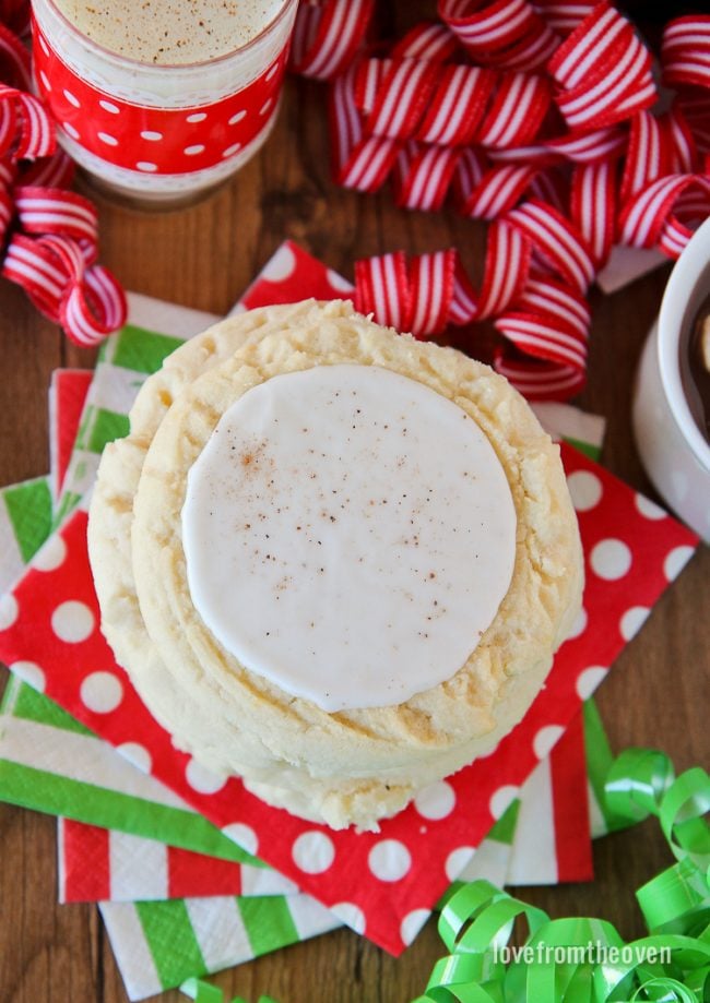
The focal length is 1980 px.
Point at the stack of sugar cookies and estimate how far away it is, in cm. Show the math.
Location: (333, 558)
Endpoints: (233, 318), (425, 785)
Apparent size = sqrt((425 - 233)^2 + (785 - 318)^2) = 505 px
Real size ≈ 11.2 cm
Distance from the camera = focal length * real size / apparent size = 1980 * 11.2 / 505 = 43.9 cm
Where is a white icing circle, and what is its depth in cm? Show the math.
Location: (350, 535)
Endpoints: (287, 374), (405, 699)
Apparent size = sqrt((405 - 287)^2 + (699 - 374)^2) = 346 px
Real size ≈ 7.6 cm
Distance from the camera = focal length * real size / apparent size = 1980 * 7.6 / 346 = 43.5 cm
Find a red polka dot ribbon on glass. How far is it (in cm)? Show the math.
Location: (150, 122)
Endpoints: (45, 103), (263, 131)
Apparent size = sqrt((263 - 45)^2 + (131 - 103)^2) = 220 px
Real size ≈ 5.0 cm
Distance from the camera = focal length * real size / apparent size = 1980 * 5.0 / 220 = 45.0 cm
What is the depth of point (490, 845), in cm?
47.9
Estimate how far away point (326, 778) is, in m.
0.443
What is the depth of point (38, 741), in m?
0.468
